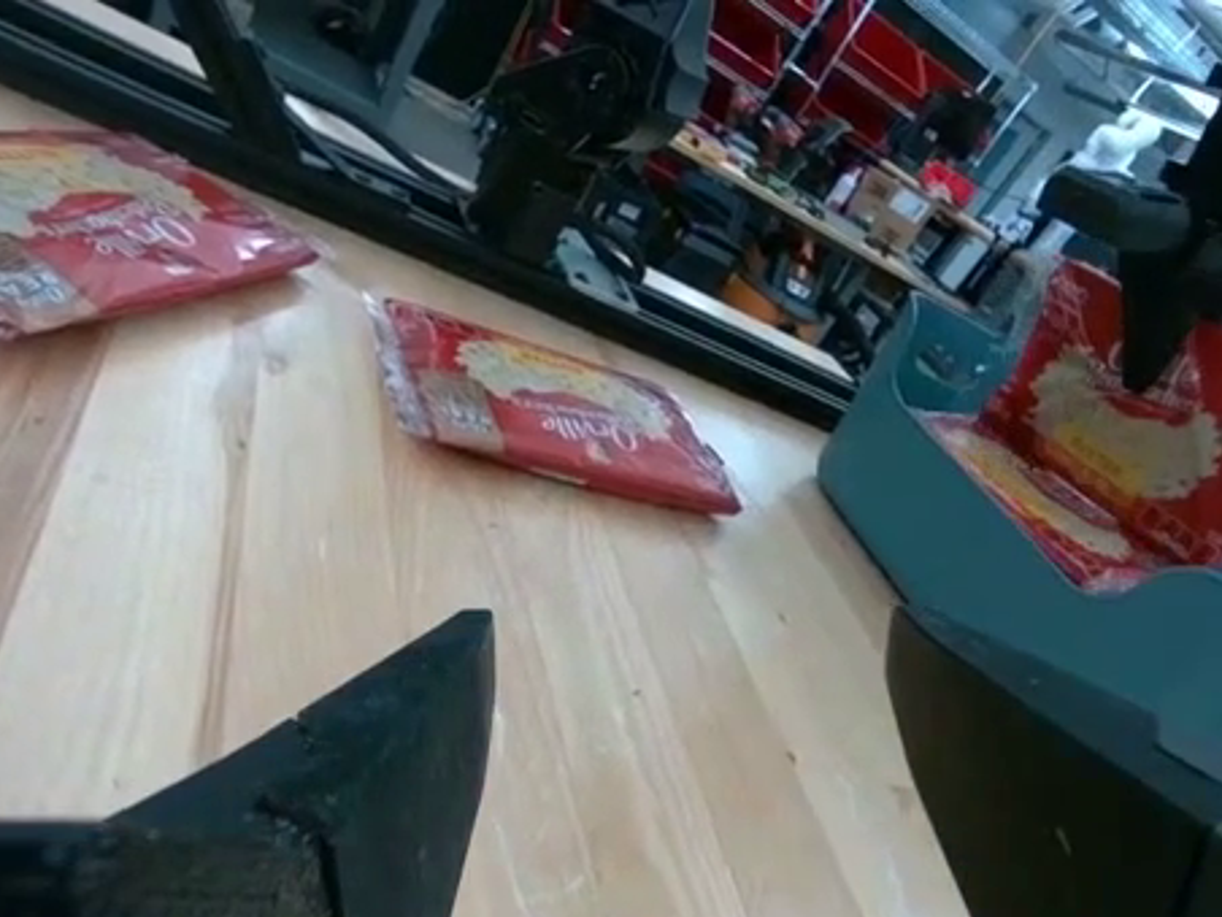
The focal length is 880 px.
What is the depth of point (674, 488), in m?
0.385
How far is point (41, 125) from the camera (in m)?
0.362
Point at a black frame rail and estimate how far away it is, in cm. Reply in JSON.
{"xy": [217, 120], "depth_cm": 40.9}
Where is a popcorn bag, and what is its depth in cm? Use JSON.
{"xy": [496, 396], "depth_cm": 35.9}
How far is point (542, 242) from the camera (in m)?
0.486
